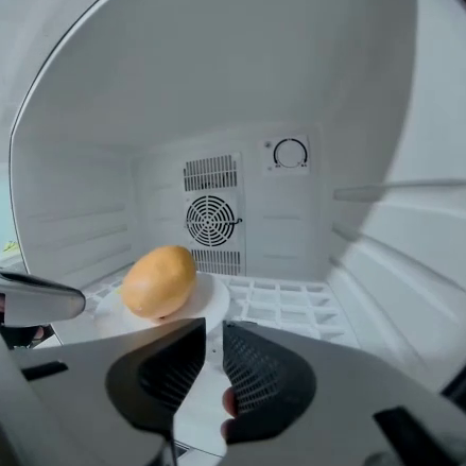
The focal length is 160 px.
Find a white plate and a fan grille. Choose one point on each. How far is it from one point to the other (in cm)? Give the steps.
White plate: pixel (209, 289), depth ≈ 19.4 cm
Fan grille: pixel (212, 219), depth ≈ 23.9 cm
Offset across the image ≈ 9.3 cm
Depth offset = 23.9 - 19.4 = 4.5 cm
Straight-line distance = √(offset across the image² + depth offset²) = √(9.3² + 4.5²) = 10.3 cm
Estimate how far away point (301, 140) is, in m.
0.178
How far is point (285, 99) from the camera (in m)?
0.130
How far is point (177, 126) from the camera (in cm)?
19.8
